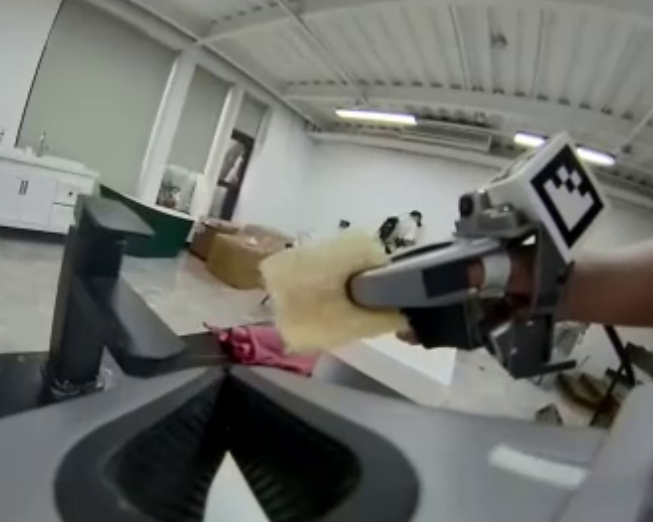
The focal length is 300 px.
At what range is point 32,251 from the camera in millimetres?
1654

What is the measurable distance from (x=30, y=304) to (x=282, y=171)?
14.415ft

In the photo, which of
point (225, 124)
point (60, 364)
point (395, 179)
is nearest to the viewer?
point (60, 364)

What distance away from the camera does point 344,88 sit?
3.772m

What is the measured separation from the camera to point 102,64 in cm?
205.7

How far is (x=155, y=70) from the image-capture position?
2.624 m

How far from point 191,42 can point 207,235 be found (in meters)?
2.452

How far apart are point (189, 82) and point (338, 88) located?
6.597 feet

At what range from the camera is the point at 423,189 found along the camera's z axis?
4.532 meters

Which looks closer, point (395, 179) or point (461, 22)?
point (461, 22)

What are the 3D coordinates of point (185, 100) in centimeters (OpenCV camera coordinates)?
(-166.5, -204.1, 313.1)

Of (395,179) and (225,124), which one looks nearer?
(225,124)

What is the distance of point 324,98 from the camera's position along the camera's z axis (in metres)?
3.949

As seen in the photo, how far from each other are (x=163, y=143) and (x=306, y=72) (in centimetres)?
218.1

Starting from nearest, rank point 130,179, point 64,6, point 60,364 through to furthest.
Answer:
point 60,364 < point 64,6 < point 130,179

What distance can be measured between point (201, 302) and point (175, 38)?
3.054 m

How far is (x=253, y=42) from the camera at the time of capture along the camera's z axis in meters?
3.050

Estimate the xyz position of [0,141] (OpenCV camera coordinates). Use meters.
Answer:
(-2.689, -0.987, 1.416)

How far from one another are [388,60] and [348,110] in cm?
105.2

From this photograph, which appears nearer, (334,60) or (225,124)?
(334,60)

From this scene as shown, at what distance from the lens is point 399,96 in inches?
137.15

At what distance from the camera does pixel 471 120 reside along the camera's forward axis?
150.54 inches

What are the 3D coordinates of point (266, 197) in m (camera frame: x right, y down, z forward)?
(-0.970, -1.073, 4.949)
